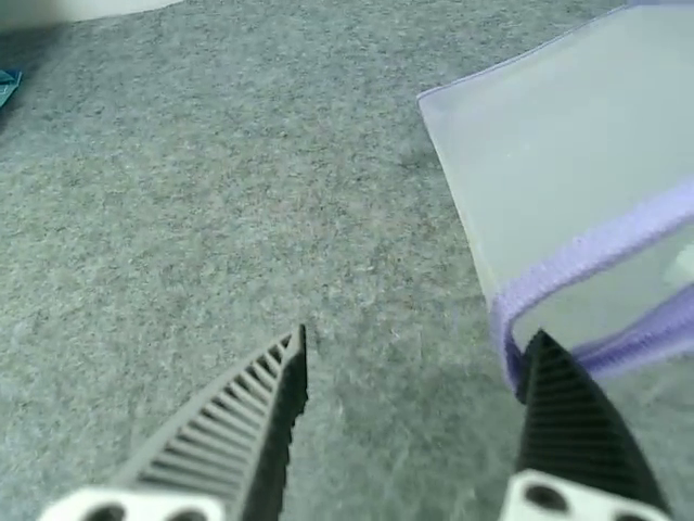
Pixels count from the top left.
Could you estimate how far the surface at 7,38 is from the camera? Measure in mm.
404 mm
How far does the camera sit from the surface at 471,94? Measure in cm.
30.9 cm
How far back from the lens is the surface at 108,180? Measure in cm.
29.8 cm
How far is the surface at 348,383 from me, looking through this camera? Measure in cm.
21.3 cm
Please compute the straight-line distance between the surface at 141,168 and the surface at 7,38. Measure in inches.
8.9 in
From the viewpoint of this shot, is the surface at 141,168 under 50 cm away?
yep
